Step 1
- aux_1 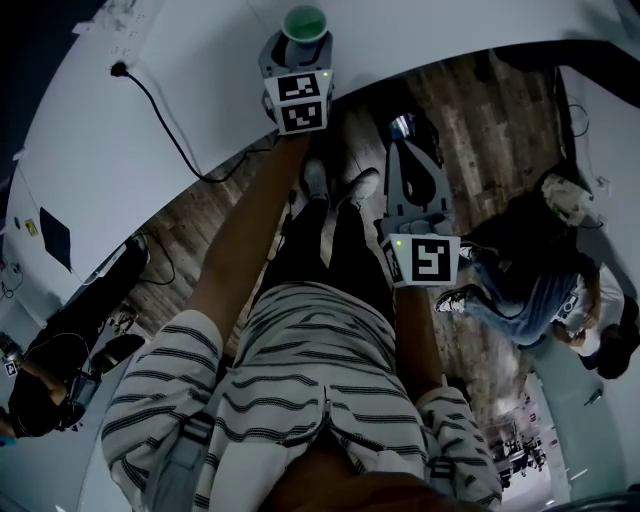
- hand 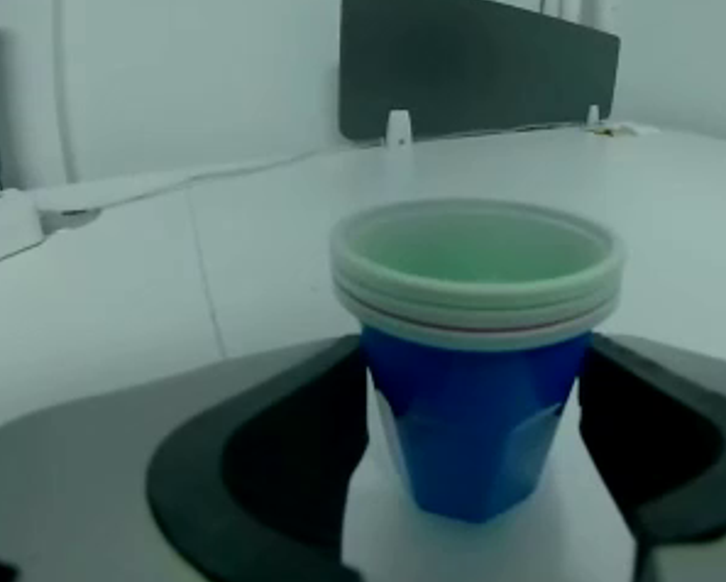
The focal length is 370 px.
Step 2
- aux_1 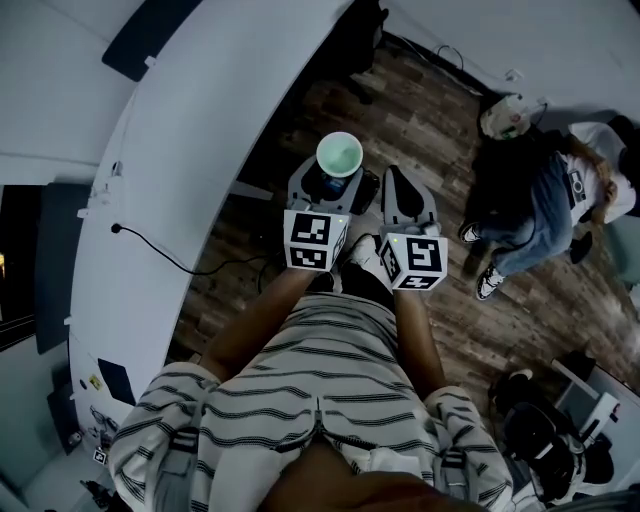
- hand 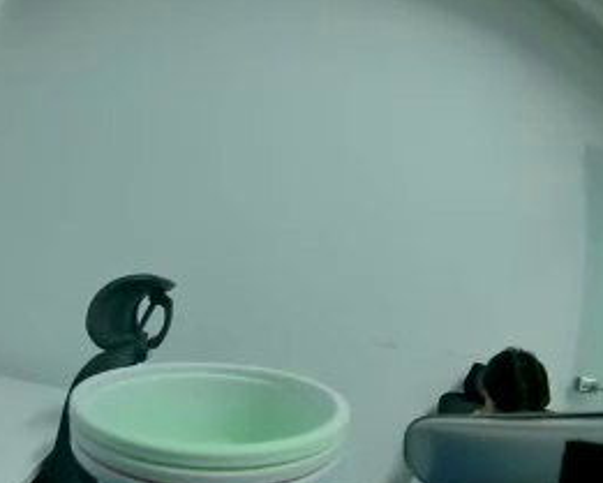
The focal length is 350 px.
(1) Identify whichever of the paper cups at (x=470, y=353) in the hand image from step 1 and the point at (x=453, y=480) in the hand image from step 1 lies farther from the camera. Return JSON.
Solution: {"estimate": "point at (x=453, y=480) in the hand image from step 1"}
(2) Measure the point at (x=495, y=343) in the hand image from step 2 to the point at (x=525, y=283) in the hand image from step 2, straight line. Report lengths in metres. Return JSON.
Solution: {"estimate_m": 0.35}
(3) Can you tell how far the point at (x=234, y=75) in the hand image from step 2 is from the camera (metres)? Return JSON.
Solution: {"estimate_m": 1.35}
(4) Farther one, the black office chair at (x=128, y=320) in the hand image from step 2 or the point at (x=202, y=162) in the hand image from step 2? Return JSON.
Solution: {"estimate": "point at (x=202, y=162) in the hand image from step 2"}
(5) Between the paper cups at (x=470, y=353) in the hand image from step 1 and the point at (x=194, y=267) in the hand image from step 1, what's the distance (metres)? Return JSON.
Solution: {"estimate_m": 0.24}
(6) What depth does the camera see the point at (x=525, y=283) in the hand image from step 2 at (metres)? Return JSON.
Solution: {"estimate_m": 1.68}
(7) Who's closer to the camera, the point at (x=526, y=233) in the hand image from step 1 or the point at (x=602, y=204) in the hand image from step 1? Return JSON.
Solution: {"estimate": "point at (x=526, y=233) in the hand image from step 1"}
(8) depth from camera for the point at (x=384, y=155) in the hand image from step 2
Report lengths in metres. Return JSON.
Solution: {"estimate_m": 1.51}
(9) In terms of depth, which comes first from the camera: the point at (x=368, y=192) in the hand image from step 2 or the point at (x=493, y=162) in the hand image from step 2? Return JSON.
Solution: {"estimate": "point at (x=368, y=192) in the hand image from step 2"}
